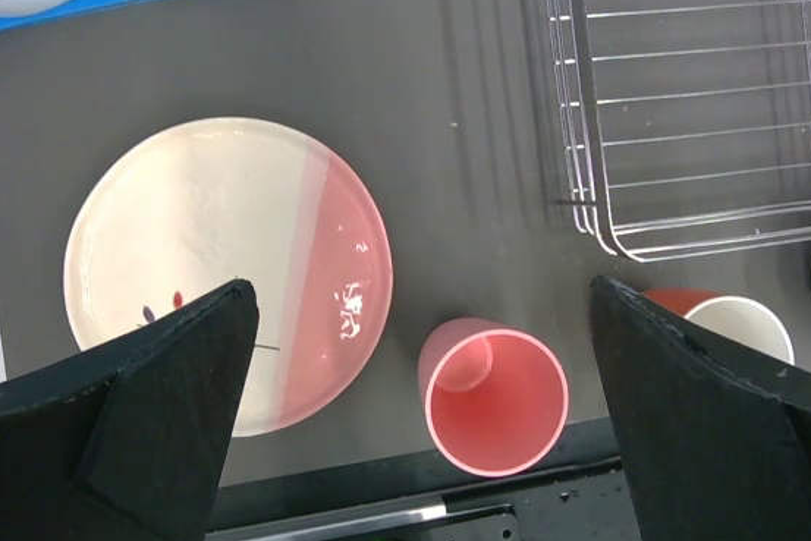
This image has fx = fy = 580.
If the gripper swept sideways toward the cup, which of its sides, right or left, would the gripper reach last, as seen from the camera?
Right.
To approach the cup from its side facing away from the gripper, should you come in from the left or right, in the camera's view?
Right.
